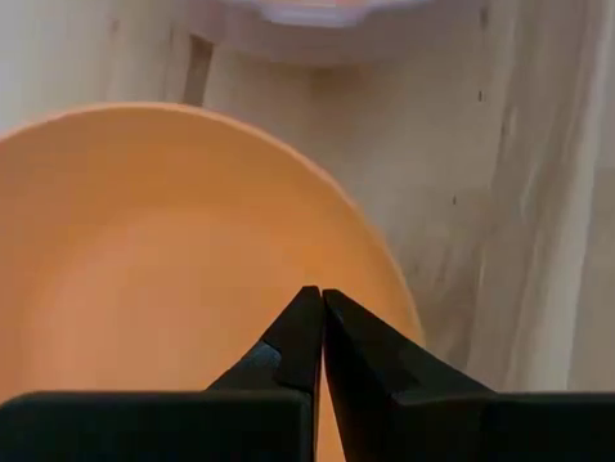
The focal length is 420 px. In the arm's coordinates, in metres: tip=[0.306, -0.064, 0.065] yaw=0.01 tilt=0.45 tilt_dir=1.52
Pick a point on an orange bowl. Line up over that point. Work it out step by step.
Orange bowl: at (116, 274)
Going straight down, the gripper lands at: (304, 294)
Error right in the image ≈ -0.081 m
Error up in the image ≈ 0.010 m
Image right, in the arm's axes = (cos(yaw), sin(yaw)) = (cos(0.01), sin(0.01)) = (1.000, 0.010)
Image up, in the arm's axes = (-sin(yaw), cos(yaw)) = (-0.010, 1.000)
Move = error right × image right + error up × image up = -0.081 × (1.000, 0.010) + 0.010 × (-0.010, 1.000) = (-0.081, 0.009) m
Goal = tip + move = (0.306, -0.064) + (-0.081, 0.009) = (0.225, -0.055) m
Length of the move = √((-0.081)² + 0.009²) = 0.081 m
Lined up to begin with (within 0.02 m)? 0.081 ≥ 0.02, so no
